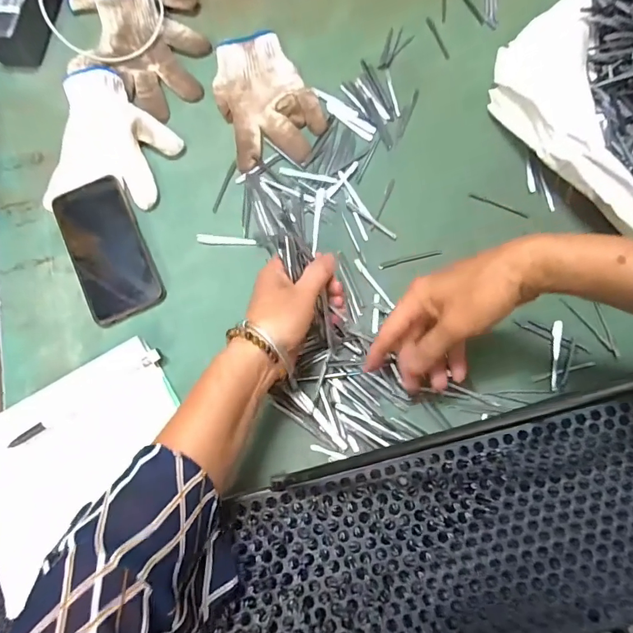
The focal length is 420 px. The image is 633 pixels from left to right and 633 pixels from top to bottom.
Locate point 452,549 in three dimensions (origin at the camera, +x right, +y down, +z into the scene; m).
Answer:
(0.098, 0.168, 0.305)

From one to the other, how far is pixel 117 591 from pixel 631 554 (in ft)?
1.100

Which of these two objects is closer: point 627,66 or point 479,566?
point 479,566

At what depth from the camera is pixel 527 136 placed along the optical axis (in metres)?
0.455

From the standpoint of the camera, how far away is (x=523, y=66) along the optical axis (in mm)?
465

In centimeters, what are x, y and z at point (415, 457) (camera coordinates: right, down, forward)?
(7.6, 10.8, 32.3)

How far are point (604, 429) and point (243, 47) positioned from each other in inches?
21.82

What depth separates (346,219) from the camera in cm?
46.0

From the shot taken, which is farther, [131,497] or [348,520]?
[348,520]

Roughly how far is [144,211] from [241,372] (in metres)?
0.273

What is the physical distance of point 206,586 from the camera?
0.280 metres

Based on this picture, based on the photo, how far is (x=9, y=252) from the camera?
0.467 m

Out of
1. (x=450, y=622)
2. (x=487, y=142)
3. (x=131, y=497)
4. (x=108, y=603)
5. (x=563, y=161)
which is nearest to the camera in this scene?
(x=108, y=603)

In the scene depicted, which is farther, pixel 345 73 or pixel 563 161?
pixel 345 73

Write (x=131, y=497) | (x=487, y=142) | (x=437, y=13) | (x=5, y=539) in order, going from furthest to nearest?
(x=437, y=13), (x=487, y=142), (x=5, y=539), (x=131, y=497)

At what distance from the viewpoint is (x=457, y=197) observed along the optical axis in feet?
1.541

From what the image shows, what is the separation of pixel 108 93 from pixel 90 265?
0.664ft

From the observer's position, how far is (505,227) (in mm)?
454

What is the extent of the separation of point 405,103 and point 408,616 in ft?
1.659

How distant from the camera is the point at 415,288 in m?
0.328

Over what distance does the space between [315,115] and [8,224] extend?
1.216 feet

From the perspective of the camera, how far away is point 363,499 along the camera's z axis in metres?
0.317

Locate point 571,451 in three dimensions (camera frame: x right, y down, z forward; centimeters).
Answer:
(19.4, 10.3, 32.1)
